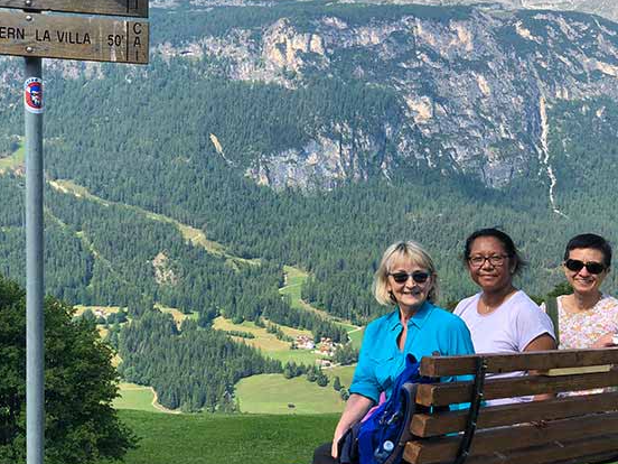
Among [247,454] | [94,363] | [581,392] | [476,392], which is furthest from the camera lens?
[247,454]

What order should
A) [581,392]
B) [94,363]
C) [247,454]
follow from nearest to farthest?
1. [581,392]
2. [94,363]
3. [247,454]

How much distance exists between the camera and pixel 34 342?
8.23 meters

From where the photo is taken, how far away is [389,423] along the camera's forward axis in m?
7.27

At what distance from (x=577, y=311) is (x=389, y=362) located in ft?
8.75

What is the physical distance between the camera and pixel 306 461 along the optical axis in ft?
182

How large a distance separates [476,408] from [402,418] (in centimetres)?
57

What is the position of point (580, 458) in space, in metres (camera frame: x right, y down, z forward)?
(2.32, 1.93, 8.86)

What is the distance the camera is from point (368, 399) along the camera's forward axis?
785 cm

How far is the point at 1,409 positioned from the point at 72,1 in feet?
94.4

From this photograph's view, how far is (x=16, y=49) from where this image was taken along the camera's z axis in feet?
26.9

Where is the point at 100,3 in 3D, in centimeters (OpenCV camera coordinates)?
(-168, -183, 828)

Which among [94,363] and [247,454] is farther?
[247,454]

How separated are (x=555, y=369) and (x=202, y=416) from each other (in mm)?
72771

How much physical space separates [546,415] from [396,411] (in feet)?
5.00

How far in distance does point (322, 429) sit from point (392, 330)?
188 feet

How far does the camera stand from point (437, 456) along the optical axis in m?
7.22

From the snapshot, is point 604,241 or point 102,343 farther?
point 102,343

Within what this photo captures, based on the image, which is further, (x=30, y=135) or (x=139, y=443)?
(x=139, y=443)

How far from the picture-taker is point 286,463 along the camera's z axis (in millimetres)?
56626

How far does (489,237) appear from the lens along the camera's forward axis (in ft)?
29.5

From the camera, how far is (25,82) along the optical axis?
843cm

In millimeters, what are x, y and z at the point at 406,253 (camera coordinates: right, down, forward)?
(753, 168, 7957)
